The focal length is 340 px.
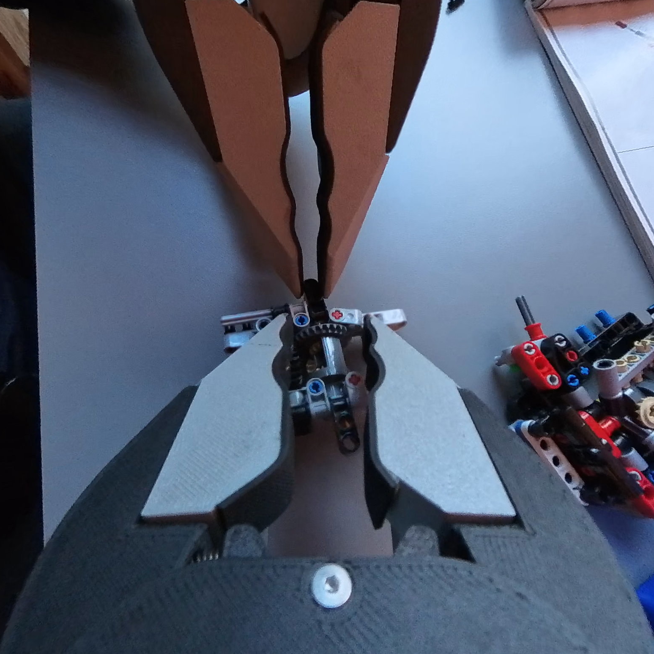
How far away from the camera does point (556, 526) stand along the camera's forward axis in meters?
0.06

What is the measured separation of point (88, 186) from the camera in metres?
0.20

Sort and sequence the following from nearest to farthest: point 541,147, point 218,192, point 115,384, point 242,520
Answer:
1. point 242,520
2. point 115,384
3. point 218,192
4. point 541,147

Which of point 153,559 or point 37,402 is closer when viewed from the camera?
point 153,559

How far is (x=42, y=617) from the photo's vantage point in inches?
1.83

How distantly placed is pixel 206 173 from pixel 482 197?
0.16 metres

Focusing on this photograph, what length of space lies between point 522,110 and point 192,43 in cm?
21.2

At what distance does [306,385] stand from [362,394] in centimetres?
2.3

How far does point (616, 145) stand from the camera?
0.22 meters

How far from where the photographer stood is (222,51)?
111 millimetres

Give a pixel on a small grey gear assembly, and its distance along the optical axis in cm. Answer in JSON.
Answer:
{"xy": [330, 362], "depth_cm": 14.1}

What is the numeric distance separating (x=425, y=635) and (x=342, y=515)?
0.11 meters

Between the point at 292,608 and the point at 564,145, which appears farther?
the point at 564,145

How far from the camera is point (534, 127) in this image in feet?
0.74

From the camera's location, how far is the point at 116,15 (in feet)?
0.79

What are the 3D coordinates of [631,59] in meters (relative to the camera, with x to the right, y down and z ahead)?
(0.204, -0.176, 0.241)

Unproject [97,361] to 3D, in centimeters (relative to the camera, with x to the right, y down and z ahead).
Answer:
(-11.1, 1.8, 16.6)

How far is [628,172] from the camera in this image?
21.1 centimetres
